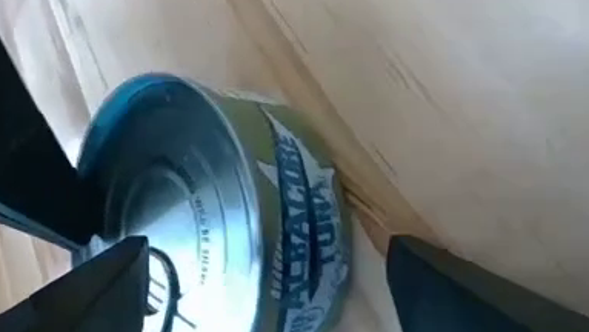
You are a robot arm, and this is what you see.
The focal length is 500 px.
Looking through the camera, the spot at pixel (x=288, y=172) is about 4 in away.
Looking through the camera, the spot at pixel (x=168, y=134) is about 5 in away.
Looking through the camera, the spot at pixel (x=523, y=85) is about 4 in away.
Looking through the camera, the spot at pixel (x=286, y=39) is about 5 in away.
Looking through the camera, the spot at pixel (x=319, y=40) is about 5 in away.
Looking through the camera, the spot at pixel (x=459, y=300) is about 3 in away.
